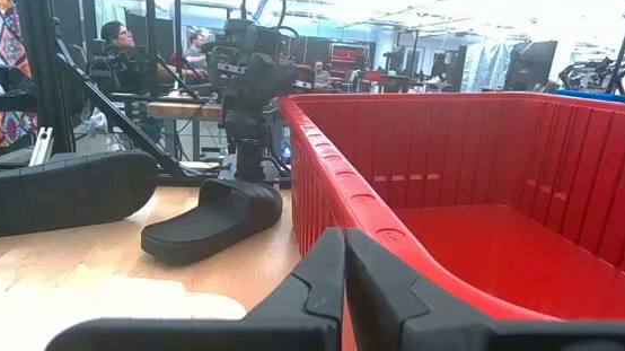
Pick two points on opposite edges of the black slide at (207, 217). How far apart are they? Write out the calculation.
Actual size ≈ 21.5 cm
Edge pixels: (142, 249), (271, 188)
Apparent size = √((271 - 142)² + (249 - 188)²) = 143 px
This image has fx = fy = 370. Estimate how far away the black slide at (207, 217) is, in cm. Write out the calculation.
Distance = focal length · actual size / apparent size = 370 · 21.5 / 143 = 55.6 cm
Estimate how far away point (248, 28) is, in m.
0.58
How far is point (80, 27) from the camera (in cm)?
379.0
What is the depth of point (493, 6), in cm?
514.1
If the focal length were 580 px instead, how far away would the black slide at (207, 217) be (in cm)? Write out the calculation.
Distance = focal length · actual size / apparent size = 580 · 21.5 / 143 = 87.2 cm
